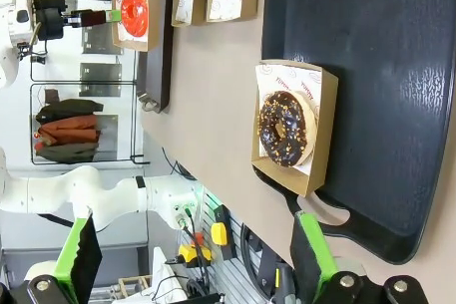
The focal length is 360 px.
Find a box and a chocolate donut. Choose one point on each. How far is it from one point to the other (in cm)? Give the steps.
Box: at (301, 183), depth ~ 39.8 cm
Chocolate donut: at (286, 119), depth ~ 40.6 cm
Gap in the image plane ~ 7.6 cm
Depth gap = 40.6 - 39.8 = 0.8 cm
Total distance = sqrt(gap in the image plane**2 + depth gap**2) = sqrt(7.6**2 + 0.8**2) = 7.6 cm
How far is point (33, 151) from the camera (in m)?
3.987
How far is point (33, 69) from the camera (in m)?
3.728
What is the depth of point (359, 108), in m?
0.344
